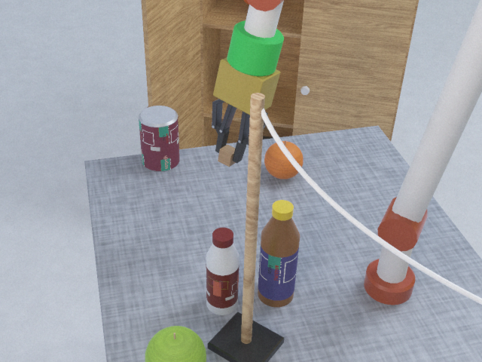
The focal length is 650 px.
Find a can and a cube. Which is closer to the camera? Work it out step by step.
Can: at (159, 138), depth ≈ 121.9 cm
Cube: at (227, 155), depth ≈ 102.4 cm
Depths: 102.4 < 121.9
Closer to the camera: cube
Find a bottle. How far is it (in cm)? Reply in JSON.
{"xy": [279, 256], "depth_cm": 93.8}
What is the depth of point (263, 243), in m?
0.944
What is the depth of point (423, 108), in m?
2.902
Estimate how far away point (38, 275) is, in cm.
202.9
